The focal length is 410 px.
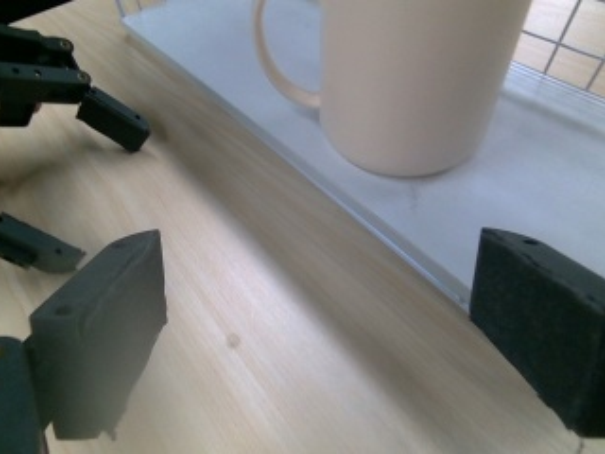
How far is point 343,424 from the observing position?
0.15 metres

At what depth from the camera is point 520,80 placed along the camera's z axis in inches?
9.93

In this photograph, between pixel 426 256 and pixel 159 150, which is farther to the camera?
pixel 159 150

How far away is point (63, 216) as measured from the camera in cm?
22.4

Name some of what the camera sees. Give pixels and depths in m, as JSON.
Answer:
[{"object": "mug", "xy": [413, 76], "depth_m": 0.162}]

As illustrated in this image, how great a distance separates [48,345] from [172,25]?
330 mm

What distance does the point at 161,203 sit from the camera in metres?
0.23

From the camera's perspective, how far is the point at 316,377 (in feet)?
0.54

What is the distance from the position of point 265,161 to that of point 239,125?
0.04 m

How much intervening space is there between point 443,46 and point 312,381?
0.446ft

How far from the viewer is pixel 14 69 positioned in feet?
0.66

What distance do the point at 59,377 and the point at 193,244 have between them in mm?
147

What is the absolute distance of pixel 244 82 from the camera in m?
0.27

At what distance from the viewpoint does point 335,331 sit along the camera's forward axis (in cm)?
17.5

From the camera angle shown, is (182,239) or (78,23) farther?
(78,23)

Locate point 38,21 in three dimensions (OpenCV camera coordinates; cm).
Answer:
(-25.5, -19.9, 38.2)

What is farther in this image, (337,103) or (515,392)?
(337,103)

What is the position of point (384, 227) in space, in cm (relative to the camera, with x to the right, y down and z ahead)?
(3.8, 0.0, 19.4)
